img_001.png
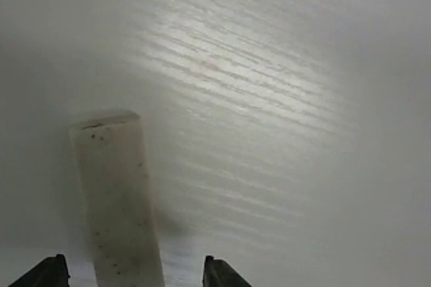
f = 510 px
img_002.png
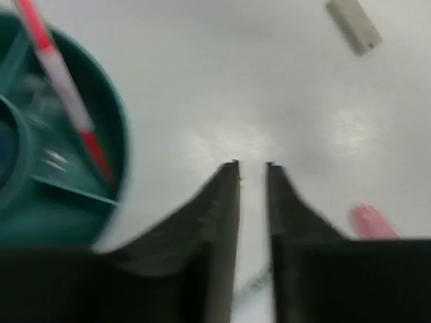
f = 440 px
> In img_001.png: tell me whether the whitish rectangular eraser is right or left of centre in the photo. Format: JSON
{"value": "left"}
